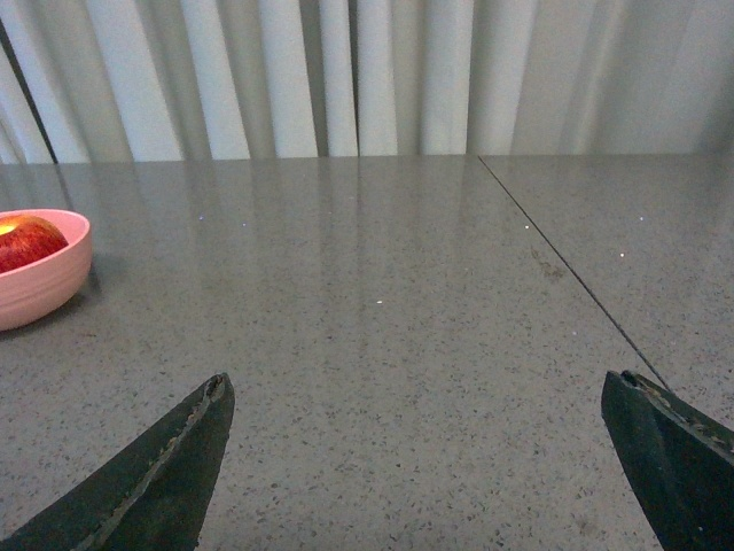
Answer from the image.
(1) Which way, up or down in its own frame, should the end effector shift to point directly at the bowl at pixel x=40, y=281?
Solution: down
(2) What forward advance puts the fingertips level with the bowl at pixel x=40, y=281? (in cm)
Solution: 18.0cm
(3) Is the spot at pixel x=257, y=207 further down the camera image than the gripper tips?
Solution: no
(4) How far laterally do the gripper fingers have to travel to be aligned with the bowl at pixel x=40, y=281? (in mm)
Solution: left by 223mm
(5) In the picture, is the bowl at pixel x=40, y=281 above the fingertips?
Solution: yes
